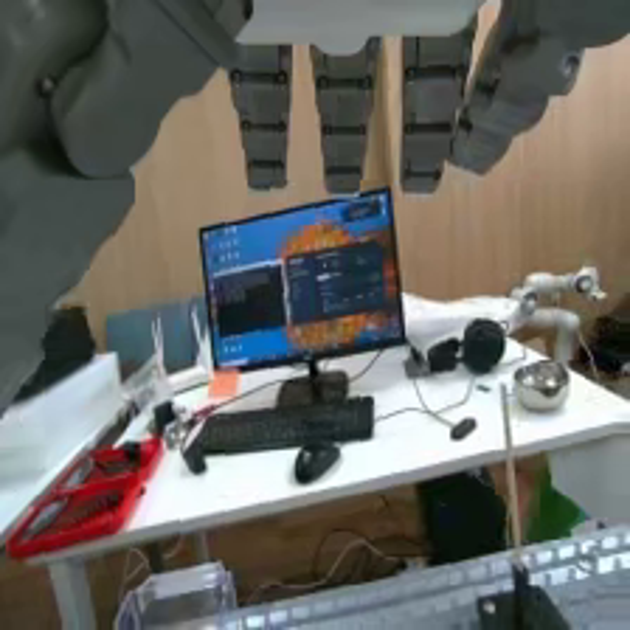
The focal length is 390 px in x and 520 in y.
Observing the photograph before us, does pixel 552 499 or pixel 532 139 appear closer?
pixel 552 499

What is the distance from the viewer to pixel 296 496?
28.14 inches

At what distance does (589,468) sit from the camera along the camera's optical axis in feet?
2.46

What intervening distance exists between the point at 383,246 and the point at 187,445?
642 mm

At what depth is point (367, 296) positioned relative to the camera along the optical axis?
1.05 meters

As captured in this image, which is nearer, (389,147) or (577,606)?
(577,606)

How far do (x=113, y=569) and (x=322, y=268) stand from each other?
5.376 feet

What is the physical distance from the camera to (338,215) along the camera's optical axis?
3.483 ft

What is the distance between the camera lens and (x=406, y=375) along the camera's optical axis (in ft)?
3.61

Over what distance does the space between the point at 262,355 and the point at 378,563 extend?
96.3 cm

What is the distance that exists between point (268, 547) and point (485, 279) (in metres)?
1.93

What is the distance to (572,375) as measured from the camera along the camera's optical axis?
919mm

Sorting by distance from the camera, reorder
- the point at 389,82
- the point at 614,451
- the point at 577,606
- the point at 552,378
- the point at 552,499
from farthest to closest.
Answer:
the point at 389,82, the point at 552,499, the point at 552,378, the point at 614,451, the point at 577,606

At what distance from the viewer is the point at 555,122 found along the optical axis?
267.8cm

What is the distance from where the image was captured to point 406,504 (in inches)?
74.47

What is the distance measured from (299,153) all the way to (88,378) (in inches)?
76.75

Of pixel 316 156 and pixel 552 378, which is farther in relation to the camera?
pixel 316 156

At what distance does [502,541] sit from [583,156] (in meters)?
2.62

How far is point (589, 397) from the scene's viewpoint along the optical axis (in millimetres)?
821

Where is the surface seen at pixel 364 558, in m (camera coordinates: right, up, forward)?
(0.194, -0.796, 1.658)

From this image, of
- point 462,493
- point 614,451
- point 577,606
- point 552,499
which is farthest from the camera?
point 552,499

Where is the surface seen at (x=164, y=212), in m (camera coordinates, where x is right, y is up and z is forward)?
(-1.105, 0.547, 2.744)

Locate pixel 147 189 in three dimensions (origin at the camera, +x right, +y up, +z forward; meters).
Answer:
(-1.217, 0.663, 2.720)
